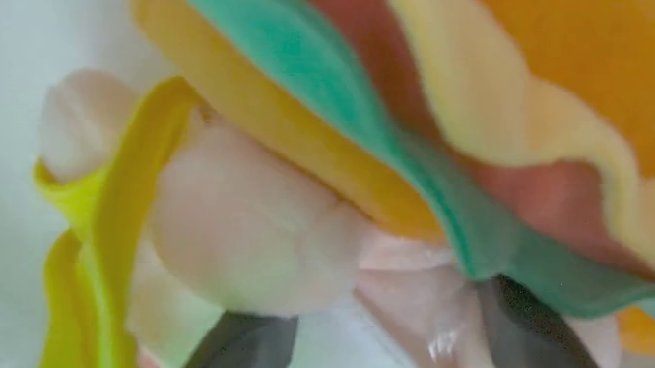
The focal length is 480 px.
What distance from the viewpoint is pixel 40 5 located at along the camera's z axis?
0.410 feet

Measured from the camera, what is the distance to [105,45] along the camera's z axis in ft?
0.417

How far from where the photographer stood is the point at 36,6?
4.92 inches

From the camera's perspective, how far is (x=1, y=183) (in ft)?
0.471

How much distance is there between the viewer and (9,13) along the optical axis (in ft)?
0.413

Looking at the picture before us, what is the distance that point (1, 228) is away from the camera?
0.491 ft

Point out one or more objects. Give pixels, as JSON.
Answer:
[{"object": "pale pink-and-yellow plush", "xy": [248, 224]}]

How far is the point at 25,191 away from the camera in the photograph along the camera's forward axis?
0.472ft
